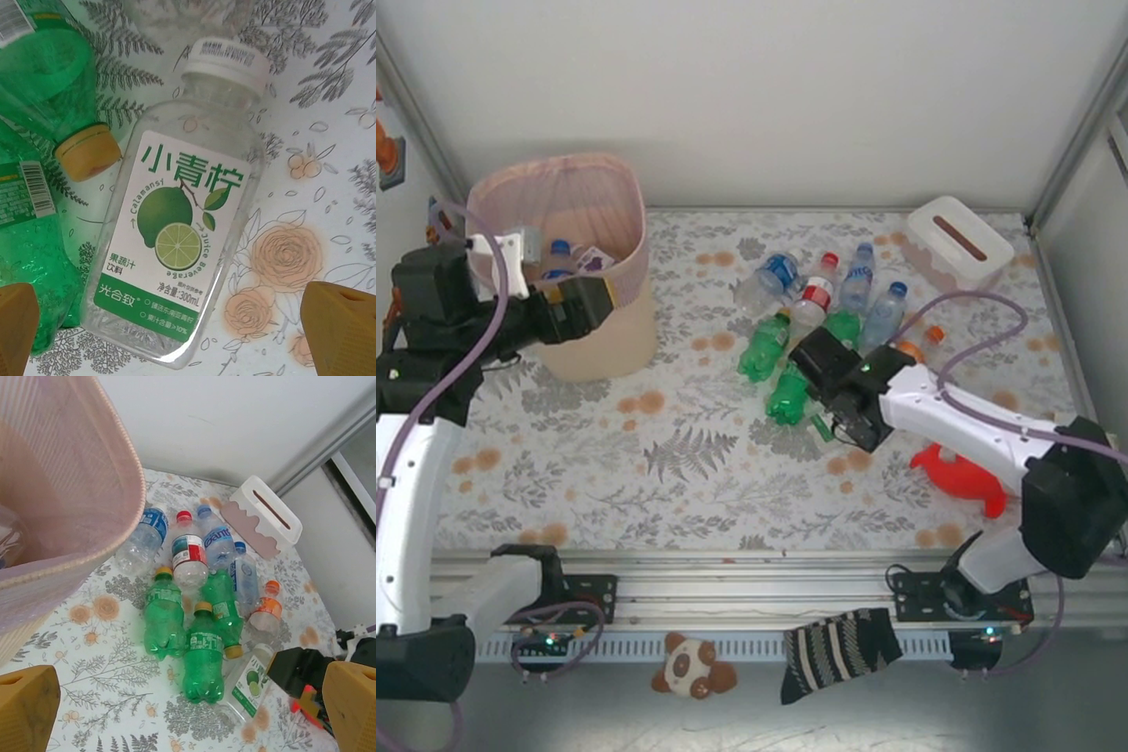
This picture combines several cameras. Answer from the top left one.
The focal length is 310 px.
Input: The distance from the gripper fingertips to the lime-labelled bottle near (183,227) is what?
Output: about 5.3cm
